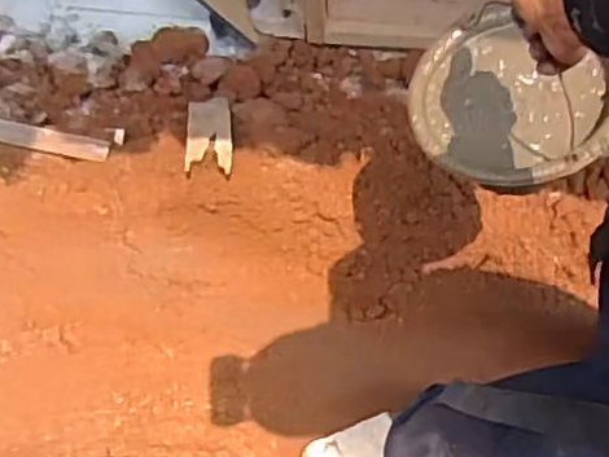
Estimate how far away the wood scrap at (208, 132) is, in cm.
149.1
